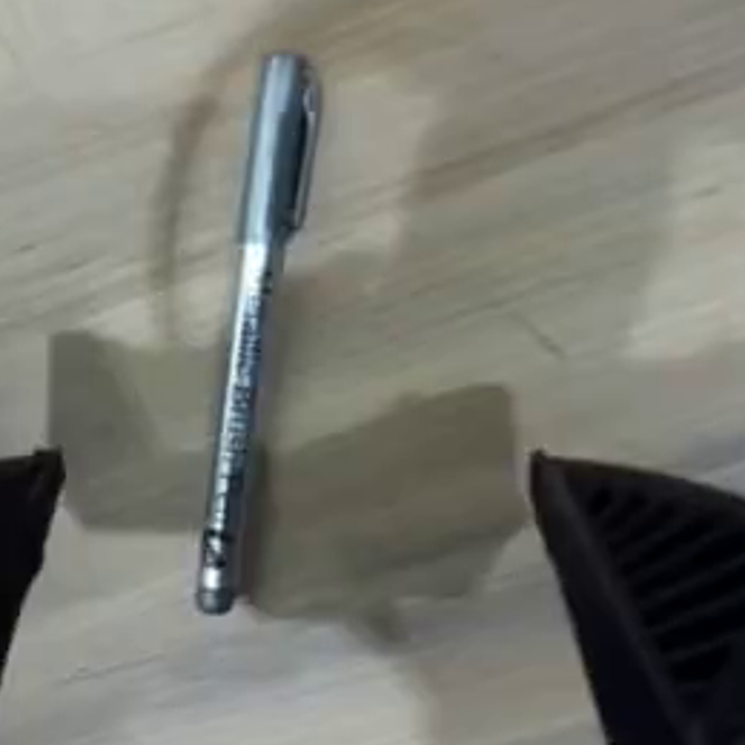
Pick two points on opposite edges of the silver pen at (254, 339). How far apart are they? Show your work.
Physical span: about 14.1 cm
Edge pixels: (215, 615), (295, 53)
Span in the image = sqrt((295 - 215)^2 + (615 - 53)^2) = 568 px
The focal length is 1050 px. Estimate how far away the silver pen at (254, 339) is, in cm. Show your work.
Depth = focal length * physical span / span in the image = 1050 * 14.1 / 568 = 26.1 cm
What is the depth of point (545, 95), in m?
0.250
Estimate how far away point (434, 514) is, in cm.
27.3
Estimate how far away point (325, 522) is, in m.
0.276
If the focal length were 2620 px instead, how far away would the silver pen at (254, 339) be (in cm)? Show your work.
Depth = focal length * physical span / span in the image = 2620 * 14.1 / 568 = 65.0 cm
